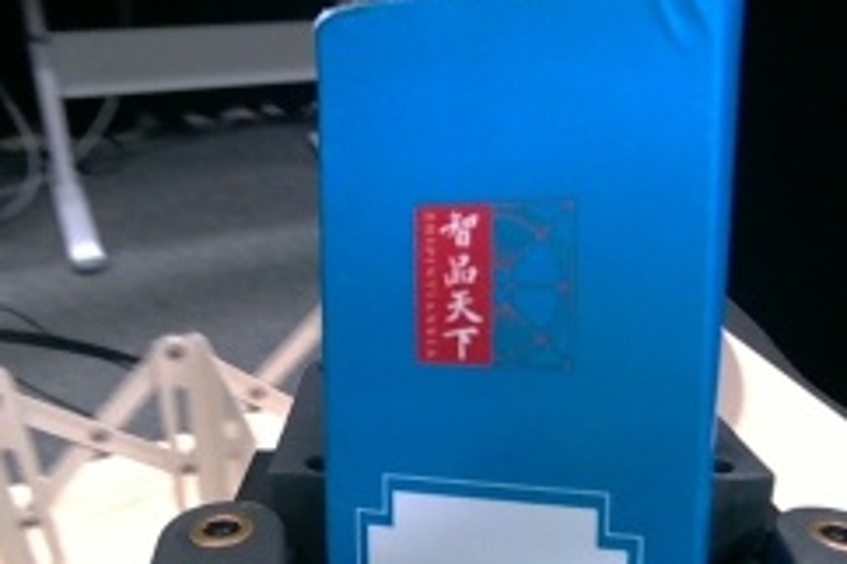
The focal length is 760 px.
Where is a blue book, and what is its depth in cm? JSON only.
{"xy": [530, 96], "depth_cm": 6.2}
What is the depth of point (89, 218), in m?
1.75
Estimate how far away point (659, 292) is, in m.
0.06
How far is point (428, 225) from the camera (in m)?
0.07
